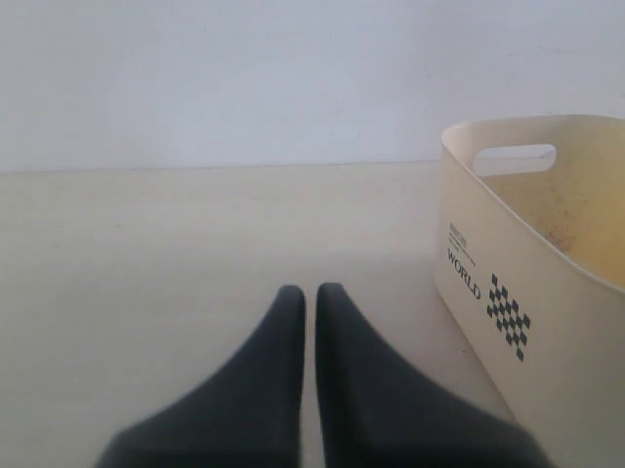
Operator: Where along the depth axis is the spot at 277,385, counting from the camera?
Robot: 75 mm
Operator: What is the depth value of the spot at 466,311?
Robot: 375 mm
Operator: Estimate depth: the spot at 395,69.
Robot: 640 mm
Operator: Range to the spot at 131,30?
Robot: 600 mm
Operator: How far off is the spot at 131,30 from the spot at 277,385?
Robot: 621 mm
